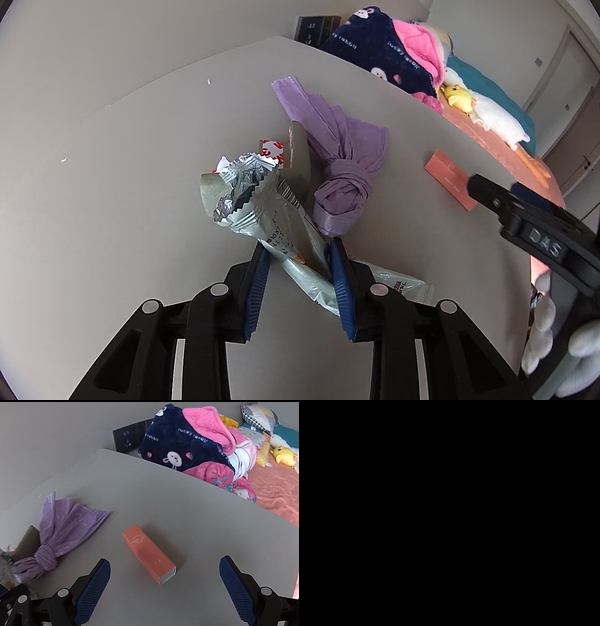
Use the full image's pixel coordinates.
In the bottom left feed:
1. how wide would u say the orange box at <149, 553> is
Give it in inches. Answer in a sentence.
Side to side, the width of the orange box at <149, 553> is about 0.9 inches.
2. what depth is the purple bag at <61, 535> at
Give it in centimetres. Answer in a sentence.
The range from the camera to the purple bag at <61, 535> is 16.6 centimetres.
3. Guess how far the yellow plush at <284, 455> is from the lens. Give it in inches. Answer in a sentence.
In this image, the depth of the yellow plush at <284, 455> is roughly 33.8 inches.
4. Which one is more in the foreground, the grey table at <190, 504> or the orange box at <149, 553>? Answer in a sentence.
Between the grey table at <190, 504> and the orange box at <149, 553>, the lens is nearest to the orange box.
